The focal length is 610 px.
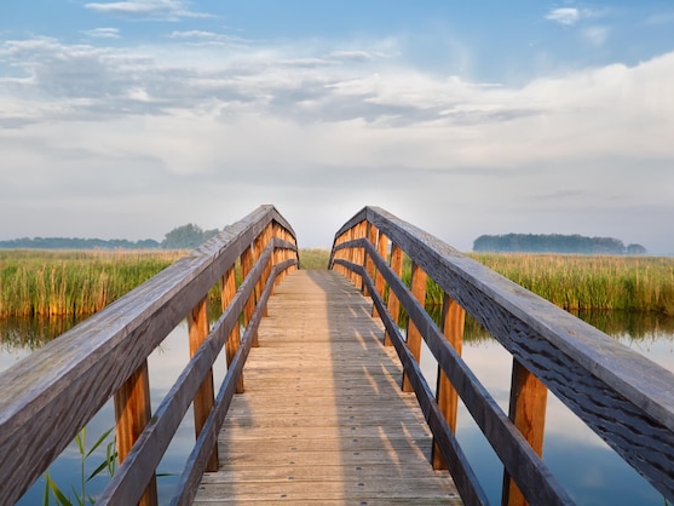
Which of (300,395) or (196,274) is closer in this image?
(196,274)

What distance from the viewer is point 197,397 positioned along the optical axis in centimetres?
289

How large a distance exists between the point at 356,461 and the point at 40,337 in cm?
926

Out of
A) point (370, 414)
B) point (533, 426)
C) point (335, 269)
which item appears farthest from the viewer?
point (335, 269)

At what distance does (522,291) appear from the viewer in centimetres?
211

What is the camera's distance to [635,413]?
1242 mm

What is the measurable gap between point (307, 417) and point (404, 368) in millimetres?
704

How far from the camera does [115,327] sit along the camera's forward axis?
161cm

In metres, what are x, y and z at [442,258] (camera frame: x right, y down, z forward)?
(0.49, 0.03, 2.85)

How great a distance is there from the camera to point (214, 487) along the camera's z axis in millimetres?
2789

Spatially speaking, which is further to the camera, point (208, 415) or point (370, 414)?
point (370, 414)

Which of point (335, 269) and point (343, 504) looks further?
point (335, 269)

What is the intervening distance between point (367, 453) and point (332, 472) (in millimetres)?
298

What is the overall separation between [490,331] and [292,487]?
1246 millimetres

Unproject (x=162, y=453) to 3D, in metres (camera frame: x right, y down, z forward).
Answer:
(-0.57, 0.66, 2.01)

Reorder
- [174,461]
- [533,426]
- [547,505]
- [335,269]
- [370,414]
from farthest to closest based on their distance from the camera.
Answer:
[335,269] > [174,461] > [370,414] > [533,426] > [547,505]

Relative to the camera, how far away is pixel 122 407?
183cm

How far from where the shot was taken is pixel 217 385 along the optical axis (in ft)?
28.0

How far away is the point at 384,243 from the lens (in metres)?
6.40

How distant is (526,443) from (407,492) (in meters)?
1.11

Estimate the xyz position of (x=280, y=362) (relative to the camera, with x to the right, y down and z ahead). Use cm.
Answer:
(-45, 87, 487)

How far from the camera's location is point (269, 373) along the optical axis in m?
4.58

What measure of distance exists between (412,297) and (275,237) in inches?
153
